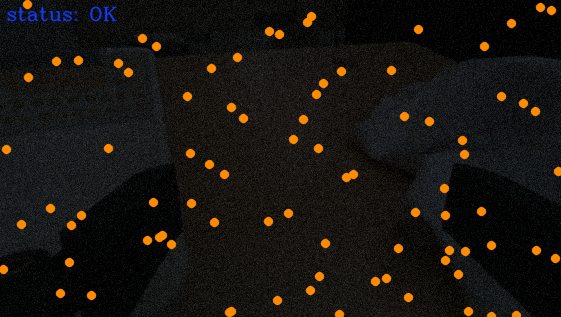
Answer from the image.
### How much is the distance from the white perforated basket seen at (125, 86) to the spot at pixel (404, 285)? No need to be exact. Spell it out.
thirty centimetres

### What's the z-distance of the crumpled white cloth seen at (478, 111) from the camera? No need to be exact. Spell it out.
twenty-three centimetres

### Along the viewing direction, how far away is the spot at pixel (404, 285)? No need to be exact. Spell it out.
nineteen centimetres

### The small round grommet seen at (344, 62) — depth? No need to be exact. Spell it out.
fifty-one centimetres

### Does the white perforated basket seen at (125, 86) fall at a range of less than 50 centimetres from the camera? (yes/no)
yes

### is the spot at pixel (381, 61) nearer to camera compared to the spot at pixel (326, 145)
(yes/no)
no

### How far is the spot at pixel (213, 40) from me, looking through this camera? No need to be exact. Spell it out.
two hundred twenty-six centimetres

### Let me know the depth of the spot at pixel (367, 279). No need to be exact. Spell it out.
nineteen centimetres

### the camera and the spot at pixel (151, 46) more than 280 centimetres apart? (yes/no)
no

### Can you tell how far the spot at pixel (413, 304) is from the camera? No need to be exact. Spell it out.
eighteen centimetres

